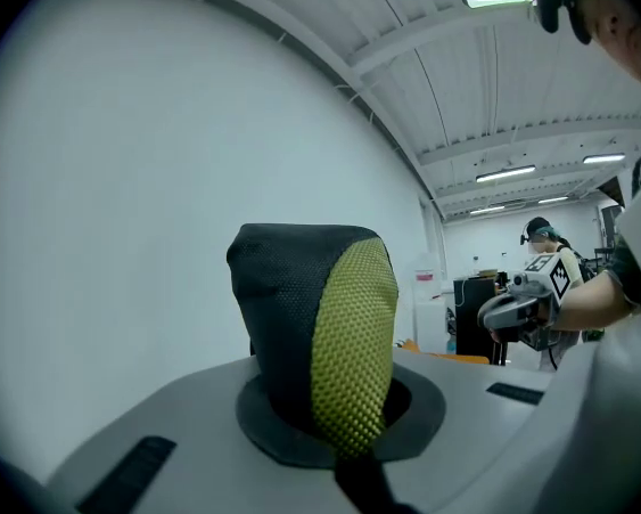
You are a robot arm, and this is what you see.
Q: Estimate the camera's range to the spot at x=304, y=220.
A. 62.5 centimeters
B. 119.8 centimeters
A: A
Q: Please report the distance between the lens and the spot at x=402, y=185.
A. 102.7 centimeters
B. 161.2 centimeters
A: B
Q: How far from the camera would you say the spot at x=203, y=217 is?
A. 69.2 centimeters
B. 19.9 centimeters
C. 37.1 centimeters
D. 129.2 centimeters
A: C
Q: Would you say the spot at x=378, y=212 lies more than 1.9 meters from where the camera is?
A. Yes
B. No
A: B
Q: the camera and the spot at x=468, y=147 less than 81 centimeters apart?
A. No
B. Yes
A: A
